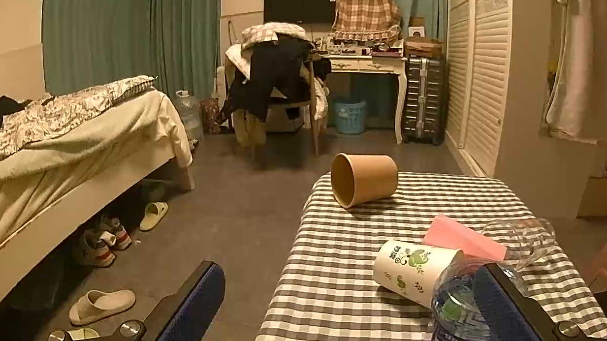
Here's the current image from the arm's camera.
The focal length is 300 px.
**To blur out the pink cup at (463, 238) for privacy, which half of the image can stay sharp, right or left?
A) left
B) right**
A) left

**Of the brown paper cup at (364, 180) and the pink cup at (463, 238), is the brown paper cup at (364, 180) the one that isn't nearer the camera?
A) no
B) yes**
B) yes

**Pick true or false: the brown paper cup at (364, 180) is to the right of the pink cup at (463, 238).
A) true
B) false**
B) false

